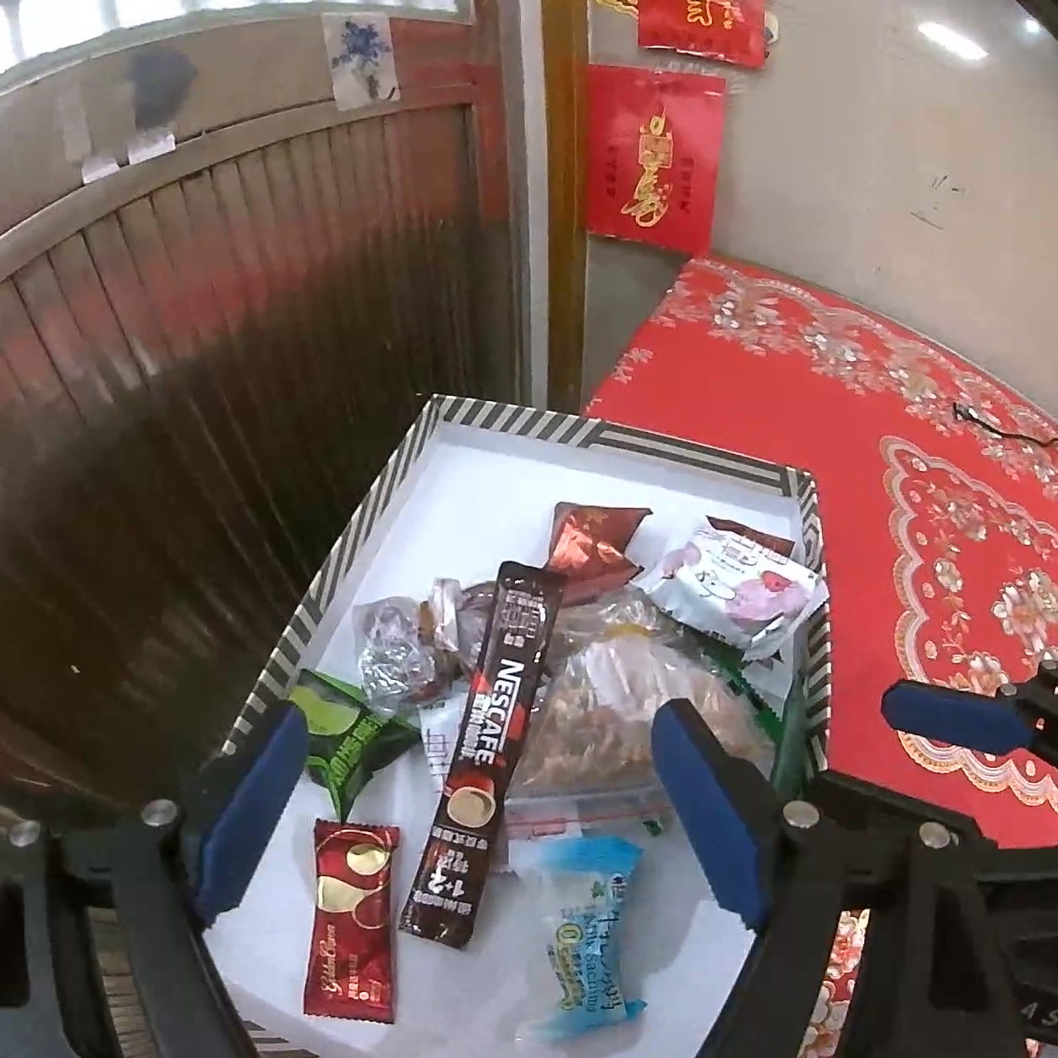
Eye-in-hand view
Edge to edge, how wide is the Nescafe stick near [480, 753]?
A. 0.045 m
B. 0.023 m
B

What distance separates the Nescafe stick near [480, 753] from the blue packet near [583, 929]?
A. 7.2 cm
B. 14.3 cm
A

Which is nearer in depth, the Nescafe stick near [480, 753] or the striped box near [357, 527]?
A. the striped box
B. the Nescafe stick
B

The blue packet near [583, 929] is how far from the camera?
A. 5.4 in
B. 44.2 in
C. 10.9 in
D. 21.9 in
A

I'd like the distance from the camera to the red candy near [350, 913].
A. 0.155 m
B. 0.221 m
A

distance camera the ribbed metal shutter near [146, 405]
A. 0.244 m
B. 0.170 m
A

